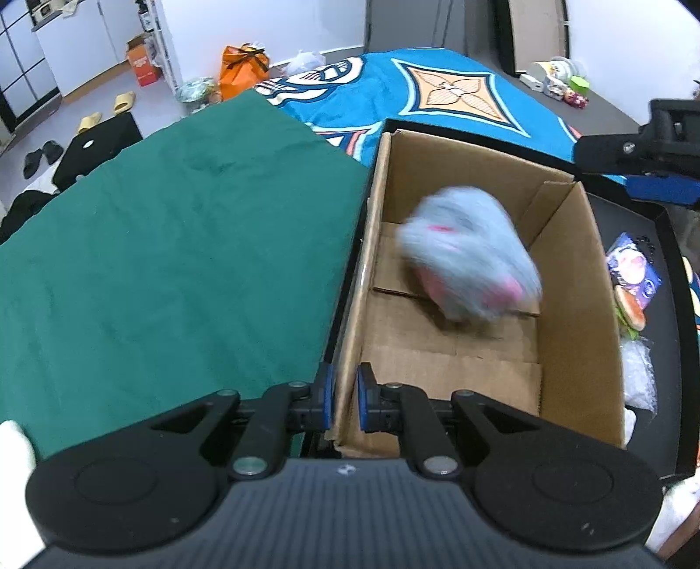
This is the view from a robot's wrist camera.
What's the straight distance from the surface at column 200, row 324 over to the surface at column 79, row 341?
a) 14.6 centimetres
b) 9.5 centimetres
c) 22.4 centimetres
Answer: a) 14.6 centimetres
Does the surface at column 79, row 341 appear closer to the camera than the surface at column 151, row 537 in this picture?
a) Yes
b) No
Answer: b) No
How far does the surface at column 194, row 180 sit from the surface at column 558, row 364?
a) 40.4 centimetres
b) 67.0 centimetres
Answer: a) 40.4 centimetres
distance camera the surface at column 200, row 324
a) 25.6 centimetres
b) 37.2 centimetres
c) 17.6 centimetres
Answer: a) 25.6 centimetres
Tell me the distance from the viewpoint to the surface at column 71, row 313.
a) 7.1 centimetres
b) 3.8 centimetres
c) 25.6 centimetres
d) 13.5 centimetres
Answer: c) 25.6 centimetres
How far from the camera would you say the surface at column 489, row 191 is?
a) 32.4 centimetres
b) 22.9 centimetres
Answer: b) 22.9 centimetres
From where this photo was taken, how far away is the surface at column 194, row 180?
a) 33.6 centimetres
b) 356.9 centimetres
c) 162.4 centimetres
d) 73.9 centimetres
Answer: a) 33.6 centimetres
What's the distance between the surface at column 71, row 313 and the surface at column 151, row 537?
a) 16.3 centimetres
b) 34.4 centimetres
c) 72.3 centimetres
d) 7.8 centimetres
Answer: b) 34.4 centimetres
